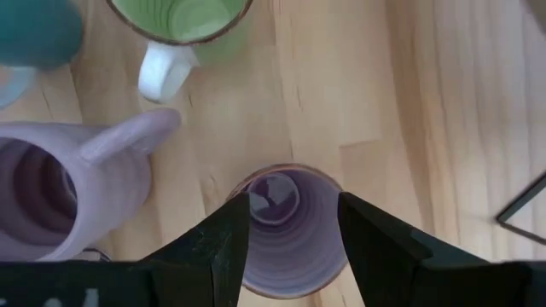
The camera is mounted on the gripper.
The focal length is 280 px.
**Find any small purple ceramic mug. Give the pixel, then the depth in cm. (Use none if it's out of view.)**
x=285, y=223, 25.8 cm

